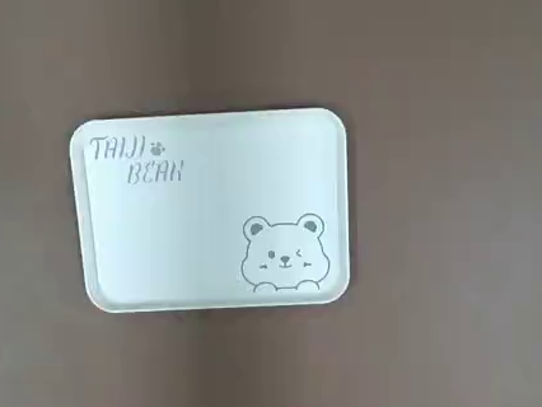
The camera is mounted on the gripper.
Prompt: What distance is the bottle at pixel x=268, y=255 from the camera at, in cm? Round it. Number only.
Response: Not visible

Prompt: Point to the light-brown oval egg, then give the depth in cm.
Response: Not in this picture

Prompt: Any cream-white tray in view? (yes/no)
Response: Yes

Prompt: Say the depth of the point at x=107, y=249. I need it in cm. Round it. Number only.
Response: 57

